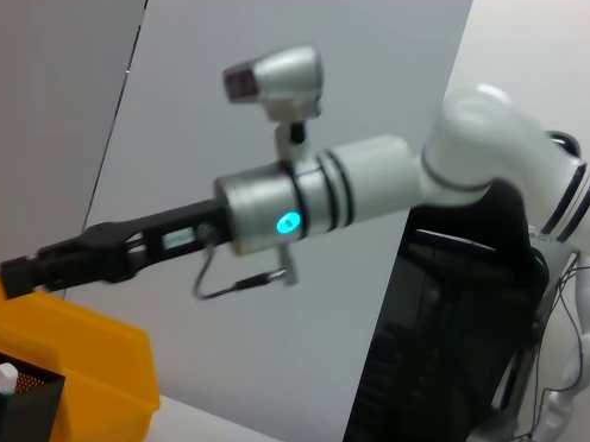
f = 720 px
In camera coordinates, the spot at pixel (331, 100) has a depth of 898 millimeters.
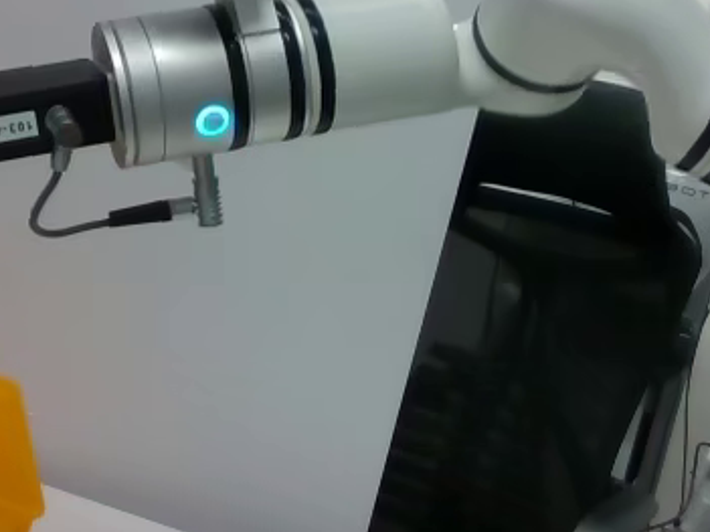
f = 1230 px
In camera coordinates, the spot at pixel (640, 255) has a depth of 1851 millimeters.
